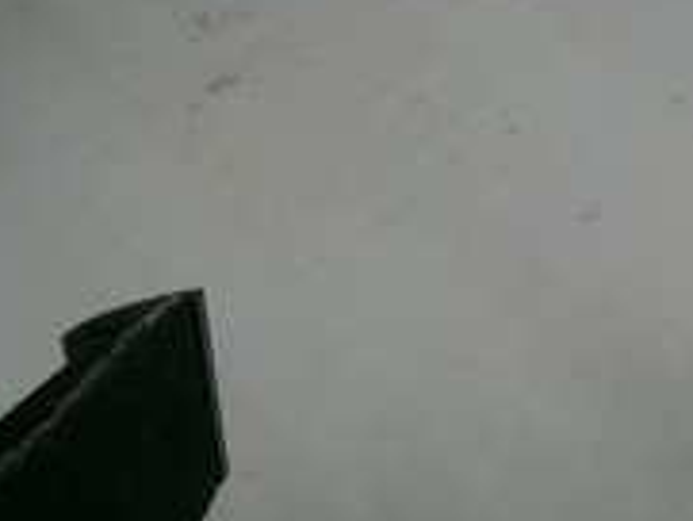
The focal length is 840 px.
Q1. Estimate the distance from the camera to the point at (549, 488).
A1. 0.129 m.

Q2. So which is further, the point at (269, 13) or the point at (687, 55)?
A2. The point at (269, 13).

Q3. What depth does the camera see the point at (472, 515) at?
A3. 0.130 m.

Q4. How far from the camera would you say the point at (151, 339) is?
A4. 0.082 m.

